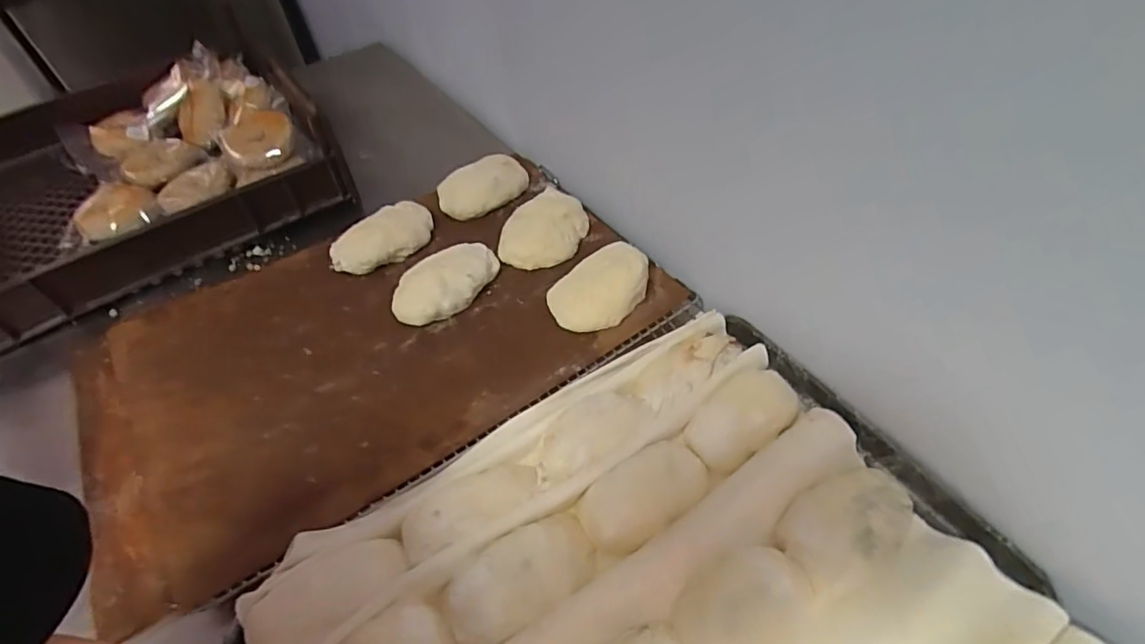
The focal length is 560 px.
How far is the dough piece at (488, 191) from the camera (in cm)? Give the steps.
Edge pixels: (439, 208), (523, 166)
Real size ≈ 13.7 cm
Size in the image = √((523 - 439)² + (208 - 166)²) = 94 px
Depth = focal length × real size / size in the image = 560 × 13.7 / 94 = 81.6 cm
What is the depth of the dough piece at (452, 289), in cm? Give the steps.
Edge pixels: (391, 311), (496, 256)
Real size ≈ 15.0 cm
Size in the image = √((496 - 391)² + (311 - 256)²) = 119 px
Depth = focal length × real size / size in the image = 560 × 15.0 / 119 = 70.6 cm
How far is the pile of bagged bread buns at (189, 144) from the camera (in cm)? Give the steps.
Edge pixels: (60, 247), (316, 145)
Real size ≈ 41.8 cm
Size in the image = √((316 - 60)² + (247 - 145)²) = 276 px
Depth = focal length × real size / size in the image = 560 × 41.8 / 276 = 84.8 cm
